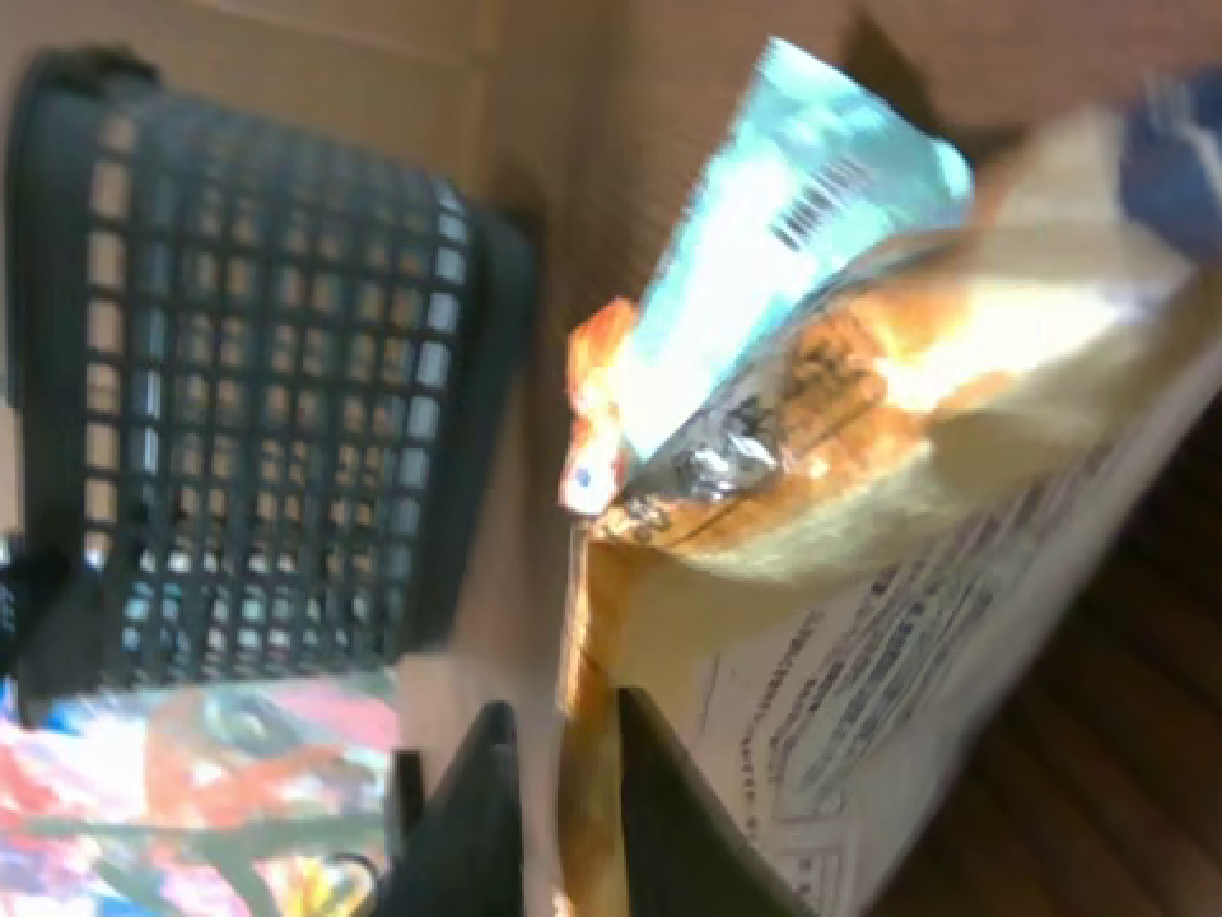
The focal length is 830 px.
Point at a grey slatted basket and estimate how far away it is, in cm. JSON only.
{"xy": [268, 294], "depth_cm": 45.7}
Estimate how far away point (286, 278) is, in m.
0.456
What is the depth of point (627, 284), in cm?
35.9
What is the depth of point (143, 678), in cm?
55.1
